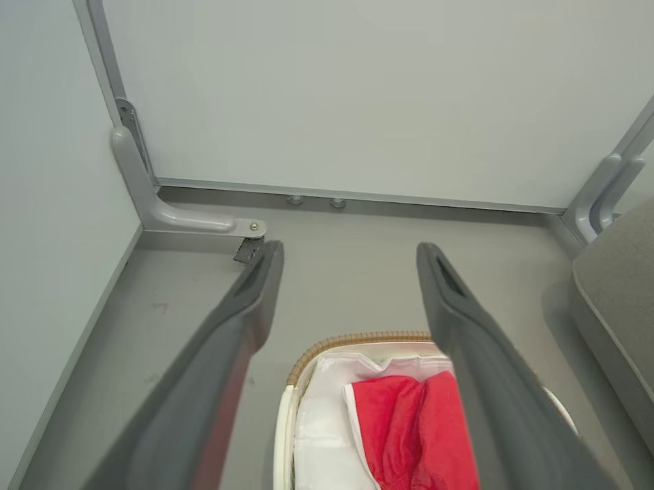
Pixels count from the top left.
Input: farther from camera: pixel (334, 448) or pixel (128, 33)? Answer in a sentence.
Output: Pixel (128, 33) is further.
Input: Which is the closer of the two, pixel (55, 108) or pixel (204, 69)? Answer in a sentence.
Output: Pretty sure it's pixel (55, 108).
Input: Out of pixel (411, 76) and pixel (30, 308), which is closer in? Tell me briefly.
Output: Looks like pixel (30, 308).
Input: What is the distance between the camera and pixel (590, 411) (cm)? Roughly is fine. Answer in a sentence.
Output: That's 52 centimeters.
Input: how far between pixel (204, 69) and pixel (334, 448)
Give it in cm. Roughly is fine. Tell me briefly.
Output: Estimated: 58 centimeters.
